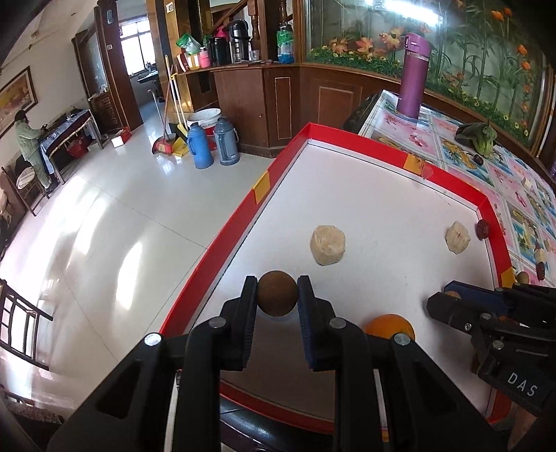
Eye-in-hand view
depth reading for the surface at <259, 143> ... 153.0 centimetres
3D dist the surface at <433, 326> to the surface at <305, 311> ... 10.9 centimetres
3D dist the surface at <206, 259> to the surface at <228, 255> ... 2.2 centimetres
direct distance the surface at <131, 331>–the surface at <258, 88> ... 158.6 centimetres
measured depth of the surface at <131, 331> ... 77.9 centimetres
